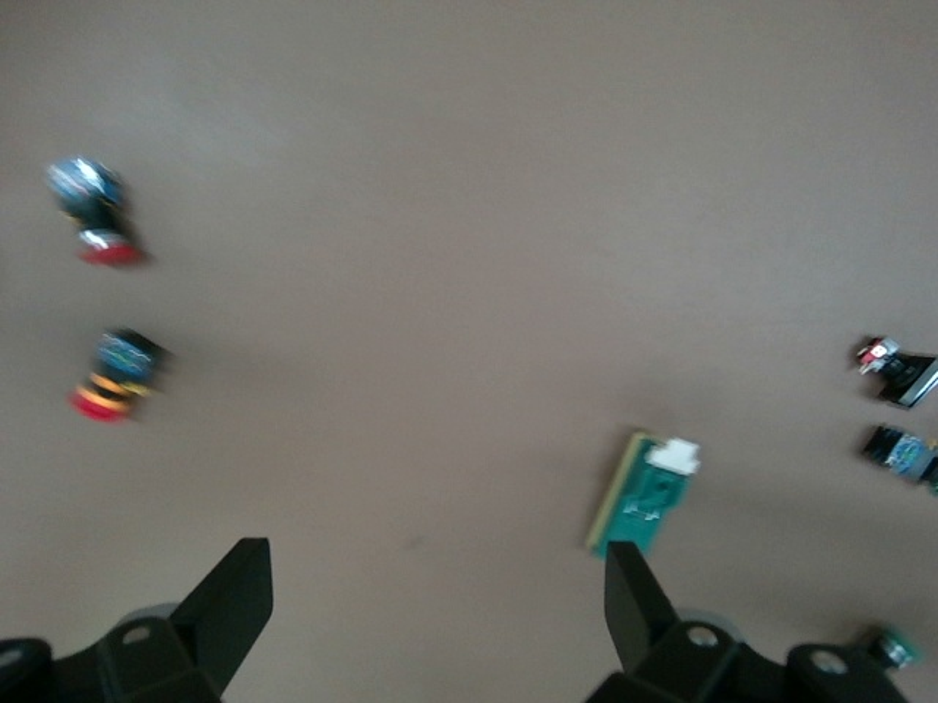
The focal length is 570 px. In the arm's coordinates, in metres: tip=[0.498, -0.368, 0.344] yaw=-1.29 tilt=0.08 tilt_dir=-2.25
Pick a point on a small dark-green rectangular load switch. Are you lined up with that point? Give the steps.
Small dark-green rectangular load switch: pixel (644, 495)
Spot straight below the gripper: (443, 367)
Offset right in the image: about 0.173 m
Offset up in the image: about -0.113 m
Image right, in the arm's axes = (cos(yaw), sin(yaw)) = (cos(-1.29), sin(-1.29)) = (0.277, -0.961)
Image up, in the arm's axes = (-sin(yaw), cos(yaw)) = (0.961, 0.277)
Move = offset right * image right + offset up * image up = 0.173 * (0.277, -0.961) + (-0.113) * (0.961, 0.277) = (-0.061, -0.198) m
Target = tip + move = (0.498, -0.368) + (-0.061, -0.198) = (0.437, -0.566) m
Length of the move = sqrt((-0.061)^2 + (-0.198)^2) = 0.207 m
Lined up (within 0.02 m)? 0.207 >= 0.02, so no
